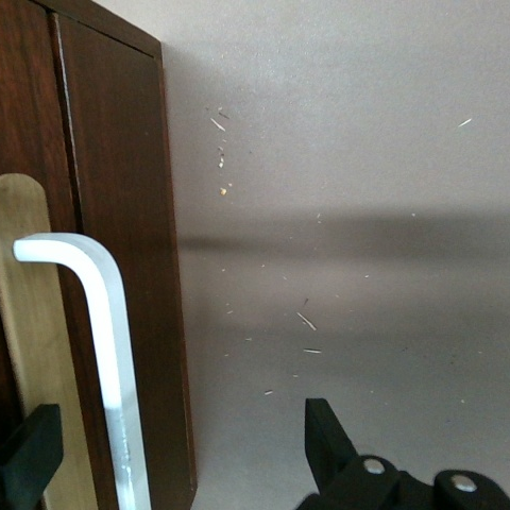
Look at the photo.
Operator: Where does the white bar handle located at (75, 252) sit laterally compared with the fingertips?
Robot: Left: 3.2 cm
